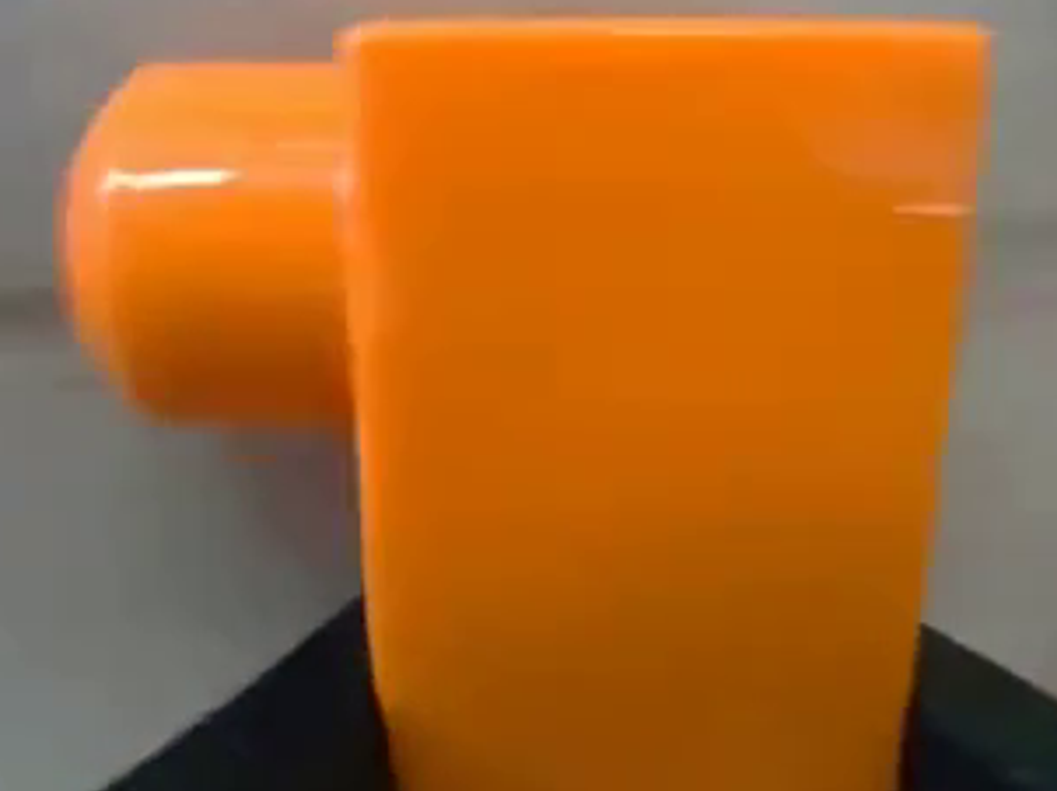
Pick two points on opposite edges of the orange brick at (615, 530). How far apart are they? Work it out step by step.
Actual size ≈ 3.7 cm
Opposite edges: (365, 530), (932, 530)
Apparent size = 932 - 365 = 567 px
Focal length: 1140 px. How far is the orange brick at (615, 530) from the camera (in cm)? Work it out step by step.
Depth = focal length · actual size / apparent size = 1140 · 3.7 / 567 = 7.4 cm
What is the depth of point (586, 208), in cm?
6.7
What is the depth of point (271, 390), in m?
0.08
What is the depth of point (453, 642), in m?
0.08
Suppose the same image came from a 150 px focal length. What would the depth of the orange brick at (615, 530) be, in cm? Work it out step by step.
Depth = focal length · actual size / apparent size = 150 · 3.7 / 567 = 1.0 cm
